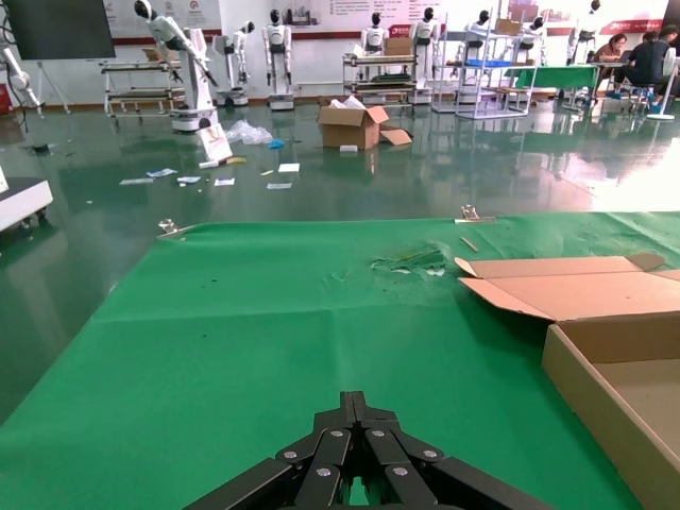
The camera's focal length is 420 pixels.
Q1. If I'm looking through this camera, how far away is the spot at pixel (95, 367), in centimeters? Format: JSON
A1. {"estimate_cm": 46.1}

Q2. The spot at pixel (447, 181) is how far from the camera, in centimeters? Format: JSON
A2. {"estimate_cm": 319.6}

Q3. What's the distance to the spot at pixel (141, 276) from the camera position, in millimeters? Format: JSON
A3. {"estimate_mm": 646}

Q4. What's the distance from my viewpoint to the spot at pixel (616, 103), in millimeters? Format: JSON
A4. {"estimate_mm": 4929}

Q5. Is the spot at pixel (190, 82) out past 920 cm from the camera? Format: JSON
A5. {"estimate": false}

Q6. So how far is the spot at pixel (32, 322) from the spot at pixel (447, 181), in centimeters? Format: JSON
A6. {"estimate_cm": 271.5}

